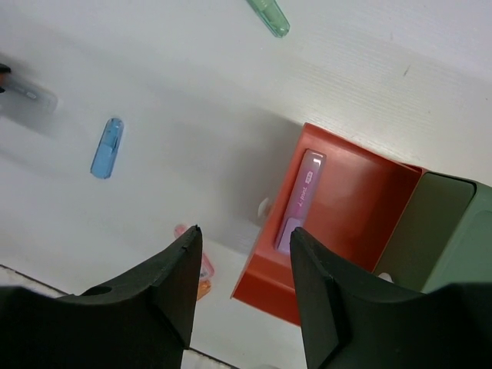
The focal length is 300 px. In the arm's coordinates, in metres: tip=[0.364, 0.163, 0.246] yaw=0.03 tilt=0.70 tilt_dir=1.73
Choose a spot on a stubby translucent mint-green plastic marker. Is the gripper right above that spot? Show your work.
Stubby translucent mint-green plastic marker: pixel (275, 19)
Spot straight below the gripper: (269, 172)
Gap right in the image ≈ 0.008 m
Gap up in the image ≈ 0.187 m
Image right, in the arm's axes = (cos(yaw), sin(yaw)) = (cos(0.03), sin(0.03)) = (1.000, 0.030)
Image up, in the arm's axes = (-sin(yaw), cos(yaw)) = (-0.030, 1.000)
Move = gap right * image right + gap up * image up = 0.008 * (1.000, 0.030) + 0.187 * (-0.030, 1.000) = (0.002, 0.187) m
New position = tip + move = (0.364, 0.163) + (0.002, 0.187) = (0.366, 0.350) m
Distance to move = sqrt(0.002^2 + 0.187^2) = 0.187 m
Lined up (within 0.02 m)? 0.187 >= 0.02, so no
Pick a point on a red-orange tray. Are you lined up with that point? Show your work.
Red-orange tray: pixel (364, 190)
Spot straight below the gripper: (269, 172)
Gap right in the image ≈ 0.105 m
Gap up in the image ≈ -0.009 m
Image right, in the arm's axes = (cos(yaw), sin(yaw)) = (cos(0.03), sin(0.03)) = (1.000, 0.030)
Image up, in the arm's axes = (-sin(yaw), cos(yaw)) = (-0.030, 1.000)
Move = gap right * image right + gap up * image up = 0.105 * (1.000, 0.030) + (-0.009) * (-0.030, 1.000) = (0.105, -0.006) m
New position = tip + move = (0.364, 0.163) + (0.105, -0.006) = (0.469, 0.157) m
Distance to move = sqrt(0.105^2 + (-0.006)^2) = 0.105 m
Lined up (within 0.02 m)? 0.105 >= 0.02, so no
